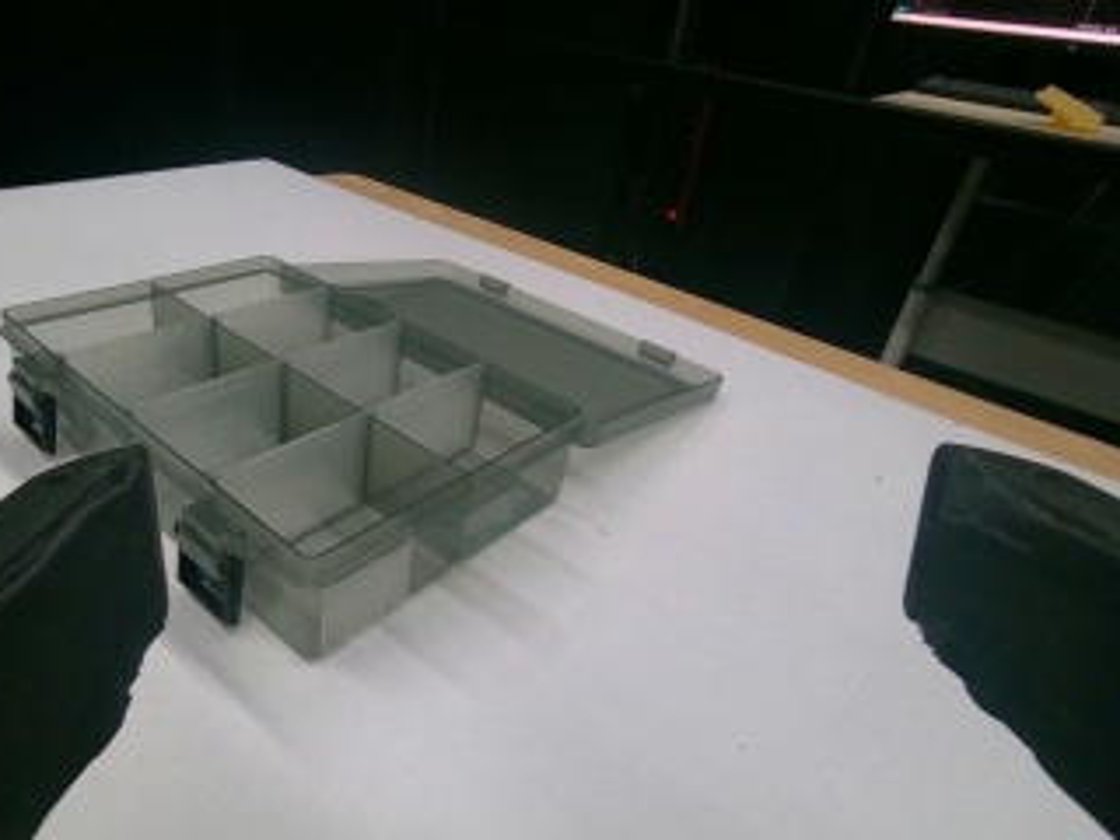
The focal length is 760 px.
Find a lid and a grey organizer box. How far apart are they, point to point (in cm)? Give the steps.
Lid: pixel (617, 376), depth ≈ 39.6 cm
Grey organizer box: pixel (201, 362), depth ≈ 32.0 cm
Offset in the image plane ≈ 19.0 cm
Depth offset = 39.6 - 32.0 = 7.6 cm
Distance = sqrt(offset in the image plane^2 + depth offset^2) = sqrt(19.0^2 + 7.6^2) = 20.5 cm
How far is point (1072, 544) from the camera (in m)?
0.066
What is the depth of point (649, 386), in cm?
38.9
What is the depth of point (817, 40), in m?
1.552
